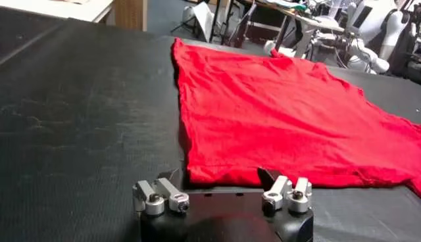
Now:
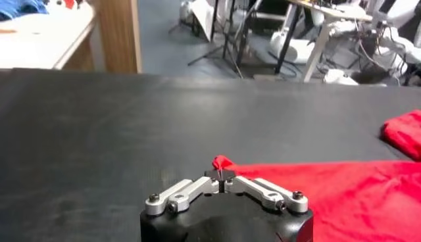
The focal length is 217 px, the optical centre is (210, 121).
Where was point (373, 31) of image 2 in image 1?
[344, 40]
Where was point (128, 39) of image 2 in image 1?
[137, 21]
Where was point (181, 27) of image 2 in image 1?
[183, 28]
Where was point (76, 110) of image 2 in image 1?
[109, 41]
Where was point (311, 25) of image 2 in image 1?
[301, 37]
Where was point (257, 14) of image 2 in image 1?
[253, 23]
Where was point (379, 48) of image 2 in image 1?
[351, 56]
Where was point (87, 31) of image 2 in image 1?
[107, 10]
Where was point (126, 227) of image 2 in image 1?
[138, 81]
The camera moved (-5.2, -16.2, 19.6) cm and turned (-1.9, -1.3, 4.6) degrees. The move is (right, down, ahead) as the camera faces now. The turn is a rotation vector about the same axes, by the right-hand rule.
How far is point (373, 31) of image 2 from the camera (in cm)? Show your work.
In image 1: (344, 40)
Lens distortion: small
With the camera's turn undone = (344, 40) rotated by (1.9, 1.3, -4.6) degrees = (345, 19)
Disparity in x = 345 − 373 = -28 px
Pixels from centre = 345 − 210 = 135 px
Depth = (focal length × move right − pixels from centre × move ahead) / disparity = (217 × (-5.2) − 135 × 19.6) / (-28) = (-1128.4 − 2646) / (-28) = -3774.4 / (-28) = 134.8 cm
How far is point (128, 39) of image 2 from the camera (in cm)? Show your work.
In image 1: (137, 21)
Lens distortion: small
With the camera's turn undone = (137, 21) rotated by (1.9, 1.3, -4.6) degrees = (133, 19)
Disparity in y = 19 − 39 = -20 px
Pixels from centre = 19 − 121 = -102 px
Depth = (focal length × move down − pixels from centre × move ahead) / disparity = (217 × (-16.2) − (-102) × 19.6) / (-20) = (-3515.4 − (-1999.2)) / (-20) = -1516.2 / (-20) = 75.8 cm
